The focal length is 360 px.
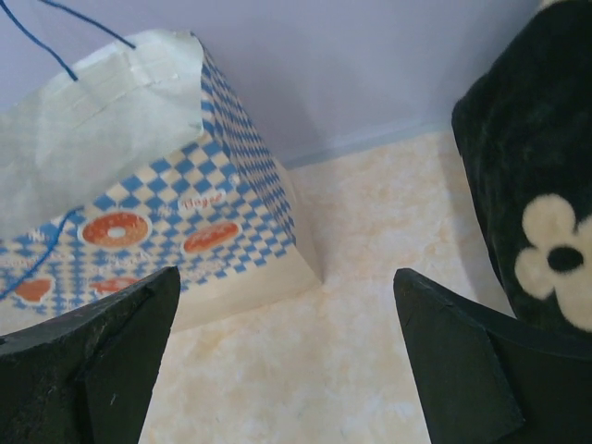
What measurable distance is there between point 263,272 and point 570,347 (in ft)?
1.104

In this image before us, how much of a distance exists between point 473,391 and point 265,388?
1.233 ft

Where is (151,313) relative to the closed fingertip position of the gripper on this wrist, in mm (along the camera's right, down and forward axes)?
(-45, 9, -28)

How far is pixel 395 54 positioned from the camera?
447 mm

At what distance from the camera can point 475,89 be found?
0.396m

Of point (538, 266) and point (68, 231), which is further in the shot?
point (538, 266)

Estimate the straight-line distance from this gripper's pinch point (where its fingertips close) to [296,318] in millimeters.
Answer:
316

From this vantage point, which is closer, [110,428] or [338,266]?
[110,428]

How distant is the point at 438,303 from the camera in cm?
10.5

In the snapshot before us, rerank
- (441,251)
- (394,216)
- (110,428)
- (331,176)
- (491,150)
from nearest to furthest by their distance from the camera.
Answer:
(110,428)
(491,150)
(441,251)
(394,216)
(331,176)

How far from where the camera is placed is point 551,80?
282mm

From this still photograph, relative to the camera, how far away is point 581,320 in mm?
241

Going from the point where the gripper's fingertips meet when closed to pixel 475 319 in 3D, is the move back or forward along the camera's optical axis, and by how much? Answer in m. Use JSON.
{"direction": "back", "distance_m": 0.061}

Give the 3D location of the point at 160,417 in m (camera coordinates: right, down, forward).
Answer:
(-0.168, 0.238, 0.444)

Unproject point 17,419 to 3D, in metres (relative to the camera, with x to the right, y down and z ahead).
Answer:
(-0.048, 0.033, 0.062)

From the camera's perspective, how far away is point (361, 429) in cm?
37.2

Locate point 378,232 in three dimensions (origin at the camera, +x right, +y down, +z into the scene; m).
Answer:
(0.107, 0.010, 0.470)

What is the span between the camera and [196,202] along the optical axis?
0.276 m

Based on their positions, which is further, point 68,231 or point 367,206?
point 367,206

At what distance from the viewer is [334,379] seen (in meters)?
0.403

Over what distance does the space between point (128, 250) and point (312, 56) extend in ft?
1.031

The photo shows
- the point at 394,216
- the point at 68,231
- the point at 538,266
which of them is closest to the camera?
the point at 68,231

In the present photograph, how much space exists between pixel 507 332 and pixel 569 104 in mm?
265

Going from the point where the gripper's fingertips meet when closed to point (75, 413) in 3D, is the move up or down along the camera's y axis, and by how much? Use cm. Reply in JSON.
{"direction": "down", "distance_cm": 2.1}

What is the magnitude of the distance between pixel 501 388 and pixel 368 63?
0.452 metres

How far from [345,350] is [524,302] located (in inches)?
7.60

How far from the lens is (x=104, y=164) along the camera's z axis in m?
0.450
